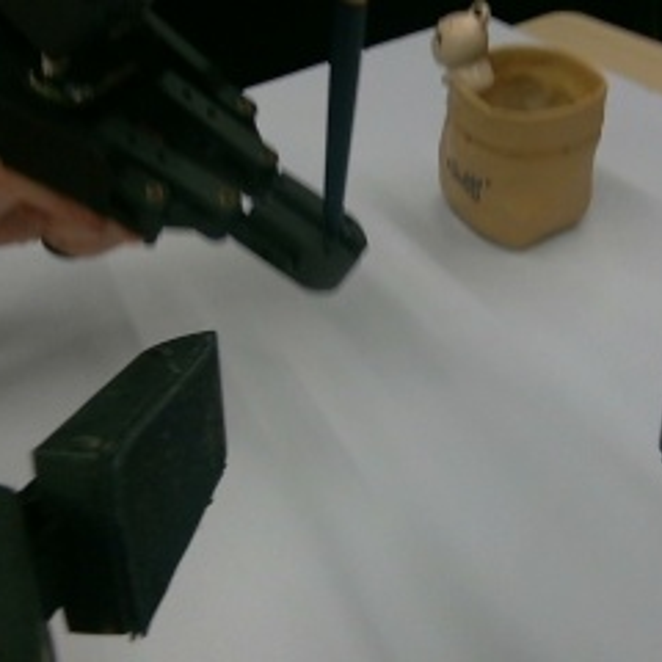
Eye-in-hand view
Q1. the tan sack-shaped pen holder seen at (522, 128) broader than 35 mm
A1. Yep.

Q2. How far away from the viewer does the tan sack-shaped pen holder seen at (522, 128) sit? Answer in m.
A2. That's 0.261 m.

